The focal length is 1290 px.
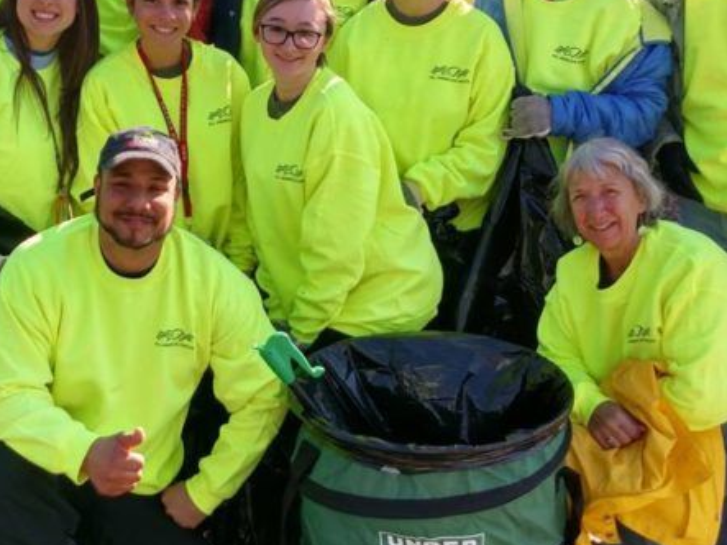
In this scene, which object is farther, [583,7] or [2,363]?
[583,7]

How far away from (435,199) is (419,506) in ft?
3.49

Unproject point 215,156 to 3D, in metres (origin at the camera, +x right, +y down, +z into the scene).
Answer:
(-0.42, -0.33, 3.64)

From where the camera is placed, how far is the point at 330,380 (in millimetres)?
3243

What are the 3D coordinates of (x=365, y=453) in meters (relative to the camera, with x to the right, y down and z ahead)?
(0.00, 0.40, 2.89)

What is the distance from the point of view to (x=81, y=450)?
289cm

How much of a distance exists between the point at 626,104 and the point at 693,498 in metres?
1.09

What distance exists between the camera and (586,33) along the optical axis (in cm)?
372

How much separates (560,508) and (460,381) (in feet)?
1.39

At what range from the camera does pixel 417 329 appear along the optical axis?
361 centimetres

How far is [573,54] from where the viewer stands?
374 cm

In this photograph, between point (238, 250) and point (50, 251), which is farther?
point (238, 250)

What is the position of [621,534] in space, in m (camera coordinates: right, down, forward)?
(0.65, 0.66, 3.40)

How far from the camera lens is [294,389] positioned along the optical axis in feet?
10.1

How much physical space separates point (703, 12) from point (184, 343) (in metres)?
1.75

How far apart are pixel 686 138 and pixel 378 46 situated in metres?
0.93

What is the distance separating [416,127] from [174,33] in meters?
0.74

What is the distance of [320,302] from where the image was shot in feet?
11.3

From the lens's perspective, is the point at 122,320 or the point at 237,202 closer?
the point at 122,320

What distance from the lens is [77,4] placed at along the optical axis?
3.49 m

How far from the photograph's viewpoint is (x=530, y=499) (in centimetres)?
298
